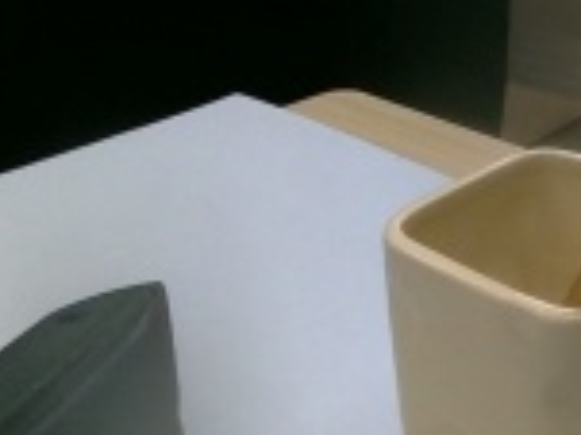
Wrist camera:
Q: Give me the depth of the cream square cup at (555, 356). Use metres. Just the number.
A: 0.197
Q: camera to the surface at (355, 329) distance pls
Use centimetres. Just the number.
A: 38.8
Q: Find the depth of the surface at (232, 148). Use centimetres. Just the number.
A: 59.4
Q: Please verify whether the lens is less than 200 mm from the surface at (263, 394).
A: No.
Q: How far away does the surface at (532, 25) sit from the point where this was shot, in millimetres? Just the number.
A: 1737
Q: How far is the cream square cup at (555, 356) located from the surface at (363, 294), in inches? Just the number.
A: 8.5
